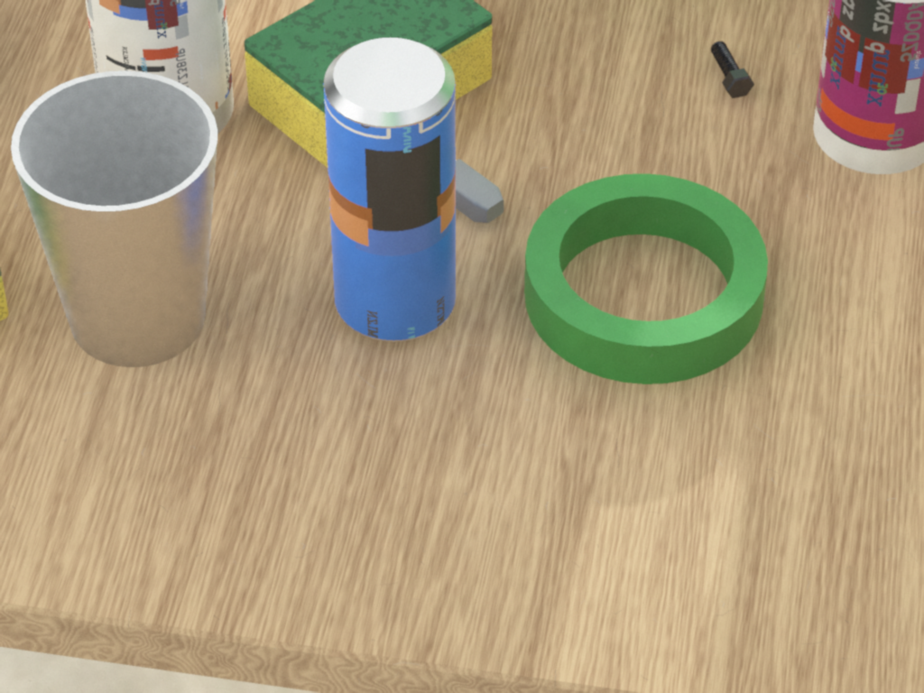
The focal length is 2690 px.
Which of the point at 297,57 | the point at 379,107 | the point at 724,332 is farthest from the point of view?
the point at 297,57

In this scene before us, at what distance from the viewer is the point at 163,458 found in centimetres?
112.0

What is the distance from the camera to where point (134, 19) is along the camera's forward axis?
1188mm

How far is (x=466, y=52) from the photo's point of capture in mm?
1252

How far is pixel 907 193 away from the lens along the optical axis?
48.33 inches

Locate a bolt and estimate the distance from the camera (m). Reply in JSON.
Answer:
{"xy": [731, 71], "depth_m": 1.265}

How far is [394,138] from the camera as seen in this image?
42.21 inches

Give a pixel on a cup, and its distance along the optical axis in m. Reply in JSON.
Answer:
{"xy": [128, 250], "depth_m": 1.090}

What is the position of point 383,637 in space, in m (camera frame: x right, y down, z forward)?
(-0.031, 0.115, 1.058)

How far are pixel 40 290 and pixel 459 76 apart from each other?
22.3 cm

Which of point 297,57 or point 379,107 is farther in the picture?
point 297,57

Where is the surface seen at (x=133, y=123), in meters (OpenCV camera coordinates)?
(-0.139, -0.095, 1.139)

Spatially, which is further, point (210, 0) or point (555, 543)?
point (210, 0)

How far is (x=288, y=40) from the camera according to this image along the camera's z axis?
4.062ft

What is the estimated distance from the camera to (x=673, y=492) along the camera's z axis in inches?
43.63

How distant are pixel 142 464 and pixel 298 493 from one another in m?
0.067

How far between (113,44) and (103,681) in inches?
35.13

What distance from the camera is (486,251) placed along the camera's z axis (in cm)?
120.3

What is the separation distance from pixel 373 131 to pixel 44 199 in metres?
0.135
